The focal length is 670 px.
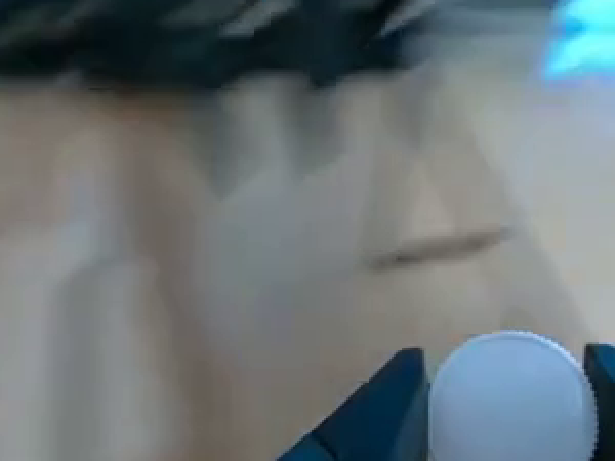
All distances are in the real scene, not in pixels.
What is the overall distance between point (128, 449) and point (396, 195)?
10.61 inches

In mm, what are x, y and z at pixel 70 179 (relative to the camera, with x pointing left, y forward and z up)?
(164, 521, 36)

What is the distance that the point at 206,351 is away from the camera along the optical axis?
1.344 feet

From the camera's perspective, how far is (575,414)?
0.292 feet

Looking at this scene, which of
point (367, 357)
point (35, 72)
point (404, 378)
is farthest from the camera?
point (35, 72)

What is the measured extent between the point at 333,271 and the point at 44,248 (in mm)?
184

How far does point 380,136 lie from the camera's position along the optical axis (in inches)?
22.99

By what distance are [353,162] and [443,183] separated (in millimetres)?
76

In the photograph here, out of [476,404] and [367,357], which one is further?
[367,357]

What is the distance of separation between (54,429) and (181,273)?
0.123m

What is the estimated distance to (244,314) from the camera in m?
0.432

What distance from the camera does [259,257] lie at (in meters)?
0.470

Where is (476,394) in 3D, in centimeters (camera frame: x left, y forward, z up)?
(-2.5, 9.4, -2.4)

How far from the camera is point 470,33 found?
550 mm

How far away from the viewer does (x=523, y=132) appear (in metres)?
0.469

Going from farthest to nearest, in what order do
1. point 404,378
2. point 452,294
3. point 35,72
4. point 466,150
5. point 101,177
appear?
1. point 35,72
2. point 466,150
3. point 101,177
4. point 452,294
5. point 404,378

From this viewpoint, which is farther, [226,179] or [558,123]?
[226,179]

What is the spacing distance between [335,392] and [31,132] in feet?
1.065

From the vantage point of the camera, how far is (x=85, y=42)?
58.5 cm

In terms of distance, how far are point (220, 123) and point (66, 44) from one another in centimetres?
13.5

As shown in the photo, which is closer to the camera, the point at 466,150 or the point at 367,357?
the point at 367,357

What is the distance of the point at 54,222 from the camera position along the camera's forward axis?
1.598 feet

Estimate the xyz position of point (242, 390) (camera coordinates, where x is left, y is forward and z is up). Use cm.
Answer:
(3.5, 39.0, -9.1)
